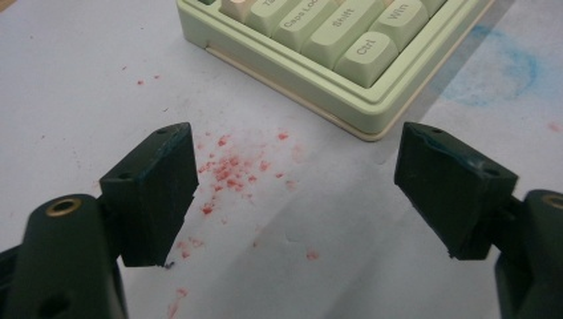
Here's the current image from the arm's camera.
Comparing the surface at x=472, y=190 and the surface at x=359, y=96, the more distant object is the surface at x=359, y=96.
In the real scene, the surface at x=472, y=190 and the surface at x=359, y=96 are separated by 0.059 meters, point to point.
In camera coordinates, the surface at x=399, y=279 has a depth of 0.104 meters.
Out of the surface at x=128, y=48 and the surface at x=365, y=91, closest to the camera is the surface at x=365, y=91.
